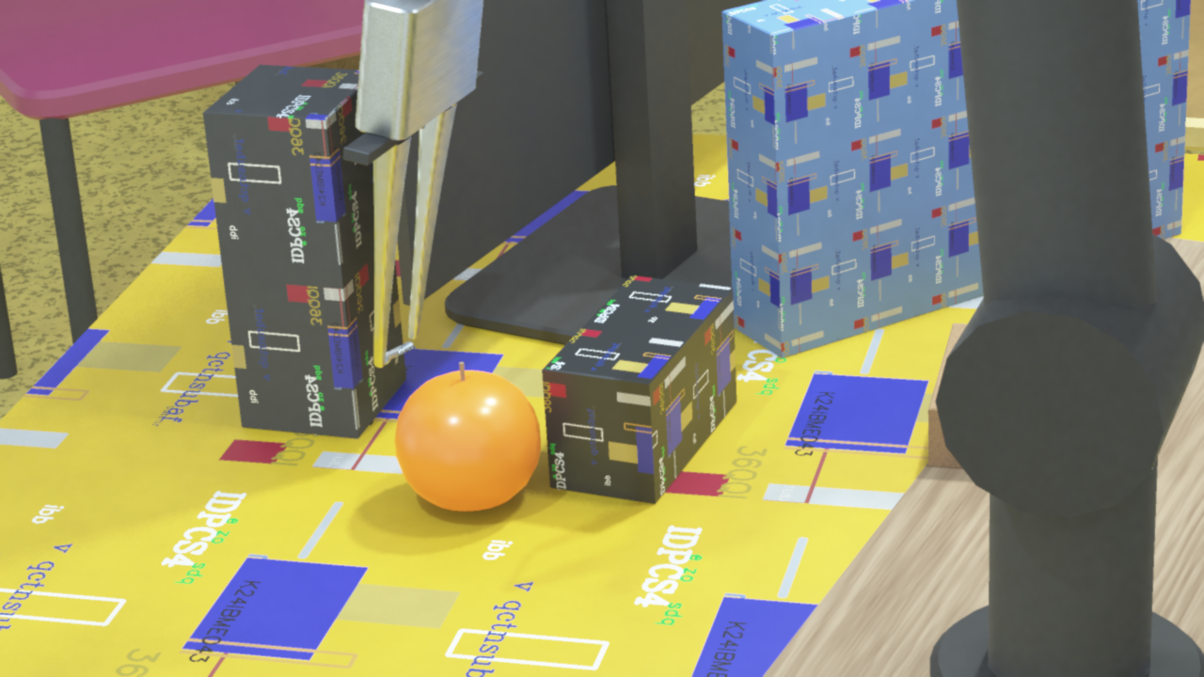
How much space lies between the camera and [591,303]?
1680 millimetres

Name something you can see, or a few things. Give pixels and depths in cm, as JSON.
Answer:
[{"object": "monitor", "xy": [554, 138], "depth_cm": 161.1}]

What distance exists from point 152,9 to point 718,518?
1.511m

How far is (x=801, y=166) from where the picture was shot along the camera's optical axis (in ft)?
5.169

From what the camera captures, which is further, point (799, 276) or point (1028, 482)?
point (799, 276)

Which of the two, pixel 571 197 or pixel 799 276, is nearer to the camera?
pixel 799 276

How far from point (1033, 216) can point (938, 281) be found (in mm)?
543

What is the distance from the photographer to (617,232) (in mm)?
1777

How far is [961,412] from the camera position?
1.150 metres

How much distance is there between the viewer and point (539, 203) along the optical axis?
1608mm

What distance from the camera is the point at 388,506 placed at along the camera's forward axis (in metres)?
1.481

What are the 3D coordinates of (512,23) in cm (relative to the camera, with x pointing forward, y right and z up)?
(154.6, -5.1, 17.7)

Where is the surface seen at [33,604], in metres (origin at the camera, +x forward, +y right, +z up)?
(1.407, -0.291, -0.136)

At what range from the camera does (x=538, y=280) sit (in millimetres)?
1715

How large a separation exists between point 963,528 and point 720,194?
482 millimetres

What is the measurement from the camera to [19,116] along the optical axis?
387.6cm

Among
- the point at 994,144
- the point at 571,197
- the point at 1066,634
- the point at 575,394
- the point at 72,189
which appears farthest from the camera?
the point at 72,189

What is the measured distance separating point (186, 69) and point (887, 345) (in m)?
1.196
